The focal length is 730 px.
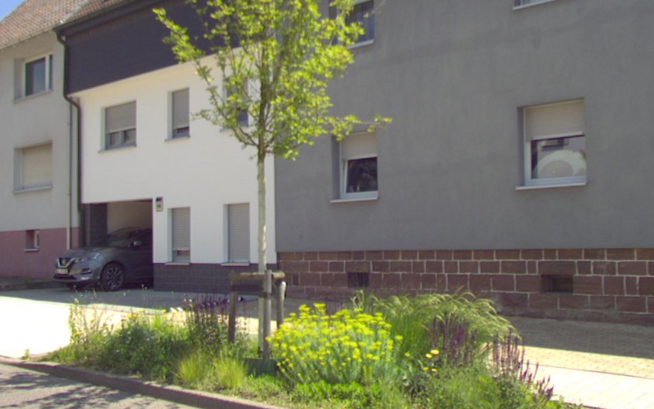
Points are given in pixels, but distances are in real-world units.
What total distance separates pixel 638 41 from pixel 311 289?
7.18 metres

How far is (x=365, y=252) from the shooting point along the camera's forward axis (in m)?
13.8

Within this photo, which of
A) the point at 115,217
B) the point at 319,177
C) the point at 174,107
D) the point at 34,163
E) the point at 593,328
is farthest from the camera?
the point at 34,163

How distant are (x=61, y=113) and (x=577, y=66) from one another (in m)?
14.4

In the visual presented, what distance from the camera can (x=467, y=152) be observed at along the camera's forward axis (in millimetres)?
12474

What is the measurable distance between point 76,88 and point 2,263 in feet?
21.3

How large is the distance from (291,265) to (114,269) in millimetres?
5366

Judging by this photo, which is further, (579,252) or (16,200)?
(16,200)

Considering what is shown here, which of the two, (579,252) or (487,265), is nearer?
(579,252)

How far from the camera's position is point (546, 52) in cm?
1174

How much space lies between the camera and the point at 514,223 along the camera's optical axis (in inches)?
470

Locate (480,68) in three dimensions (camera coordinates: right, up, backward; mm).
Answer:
(2519, 2180, -12410)

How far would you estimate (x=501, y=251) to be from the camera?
39.9 feet

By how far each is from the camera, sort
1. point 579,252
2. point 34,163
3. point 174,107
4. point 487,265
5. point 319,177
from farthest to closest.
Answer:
1. point 34,163
2. point 174,107
3. point 319,177
4. point 487,265
5. point 579,252

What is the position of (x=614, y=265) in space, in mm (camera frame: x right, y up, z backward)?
(4195, -875, -11089)

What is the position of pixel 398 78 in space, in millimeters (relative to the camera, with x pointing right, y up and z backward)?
(1247, 2182, -13341)

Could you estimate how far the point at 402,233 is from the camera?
13.2m

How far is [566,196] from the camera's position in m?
11.5

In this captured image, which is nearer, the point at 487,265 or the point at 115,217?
the point at 487,265

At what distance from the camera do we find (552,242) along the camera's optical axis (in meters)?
11.6

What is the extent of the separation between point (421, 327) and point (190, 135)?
37.3ft

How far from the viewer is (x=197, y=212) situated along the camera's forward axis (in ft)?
54.6

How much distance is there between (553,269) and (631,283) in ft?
3.74
